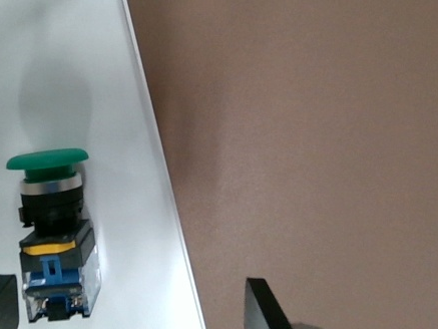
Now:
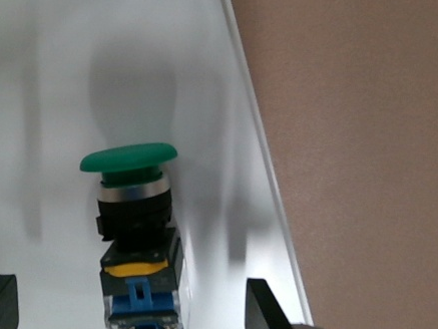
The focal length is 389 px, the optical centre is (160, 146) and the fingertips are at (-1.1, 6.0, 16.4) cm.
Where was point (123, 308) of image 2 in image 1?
[38, 282]
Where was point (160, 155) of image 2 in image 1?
[74, 158]
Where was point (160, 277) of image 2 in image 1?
[69, 255]
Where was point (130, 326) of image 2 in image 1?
[44, 298]
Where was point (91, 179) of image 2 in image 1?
[16, 175]
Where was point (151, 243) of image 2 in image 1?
[64, 229]
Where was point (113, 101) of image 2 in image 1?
[39, 112]
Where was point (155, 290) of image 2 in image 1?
[65, 266]
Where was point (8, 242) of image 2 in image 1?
out of view
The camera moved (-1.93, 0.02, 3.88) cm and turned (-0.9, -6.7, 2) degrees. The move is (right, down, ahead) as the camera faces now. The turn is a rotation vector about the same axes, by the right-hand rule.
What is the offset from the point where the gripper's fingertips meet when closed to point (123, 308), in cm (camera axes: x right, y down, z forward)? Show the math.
Match in image 1: (38, 282)
Lens distortion: small
Without the rotation = (38, 282) rotated by (0.9, 6.7, -2) degrees = (91, 275)
Shift in y = 275 − 308 = -33 px
Pixels from centre = 275 − 146 = 129 px
Depth = (focal length × move down − pixels from centre × move ahead) ÷ shift = (389 × 0.02 − 129 × 3.88) ÷ (-33) = (7.78 − 500.52) ÷ (-33) = -492.74 ÷ (-33) = 14.9 cm
Right of the camera = (x − centre x) × depth ÷ focal length = (123 − 160) × 14.9 ÷ 389 = -1.4 cm
Down from the camera = (y − centre y) × depth ÷ focal length = (308 − 146) × 14.9 ÷ 389 = 6.2 cm
From the fingertips = (right, down, depth) − fingertips = (-1.4, 6.2, 14.9) − (-1.1, 6.0, 16.4) = (-0.3, 0.2, -1.5) cm
Is that point where the fingertips would close? yes
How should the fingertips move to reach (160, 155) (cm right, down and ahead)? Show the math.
Match in image 1: (74, 158)
Lens distortion: small
Without the rotation = (74, 158) rotated by (0.9, 6.7, -2) degrees = (121, 154)
Shift in x = 121 − 160 = -39 px
Pixels from centre = 121 − 160 = -39 px
Depth = (focal length × move right − pixels from centre × move ahead) ÷ shift = (389 × (-1.93) − (-39) × 3.88) ÷ (-39) = (-750.77 − (-151.32)) ÷ (-39) = -599.45 ÷ (-39) = 15.4 cm
Right of the camera = (x − centre x) × depth ÷ focal length = (160 − 160) × 15.4 ÷ 389 = 0.0 cm
Down from the camera = (y − centre y) × depth ÷ focal length = (155 − 146) × 15.4 ÷ 389 = 0.4 cm
From the fingertips = (right, down, depth) − fingertips = (0.0, 0.4, 15.4) − (-1.1, 6.0, 16.4) = (1.1, -5.6, -1.0) cm
Is that point where the fingertips would close? no
